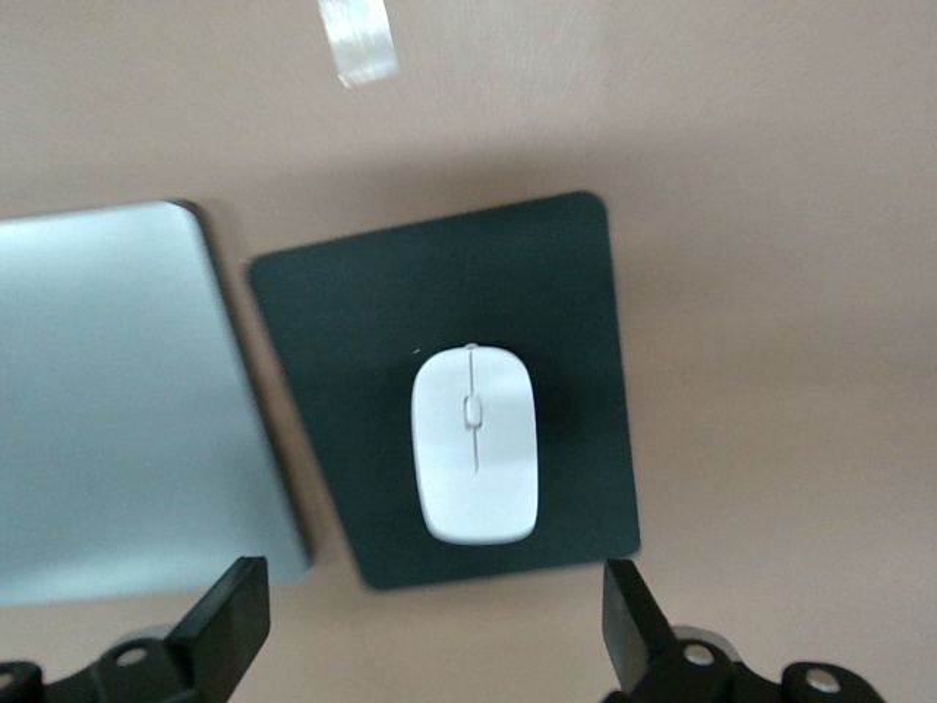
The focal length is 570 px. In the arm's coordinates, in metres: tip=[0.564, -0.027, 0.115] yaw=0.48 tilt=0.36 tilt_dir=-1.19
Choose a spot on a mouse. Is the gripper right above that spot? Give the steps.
Mouse: at (473, 443)
Spot straight below the gripper: (458, 385)
Offset right in the image: about 0.006 m
Offset up in the image: about -0.027 m
Image right, in the arm's axes = (cos(yaw), sin(yaw)) = (cos(0.48), sin(0.48)) = (0.887, 0.462)
Image up, in the arm's axes = (-sin(yaw), cos(yaw)) = (-0.462, 0.887)
Move = offset right * image right + offset up * image up = 0.006 * (0.887, 0.462) + (-0.027) * (-0.462, 0.887) = (0.018, -0.021) m
Target = tip + move = (0.564, -0.027) + (0.018, -0.021) = (0.582, -0.048) m
Distance to move = sqrt(0.018^2 + (-0.021)^2) = 0.028 m
Lined up (within 0.02 m)? 0.028 >= 0.02, so no
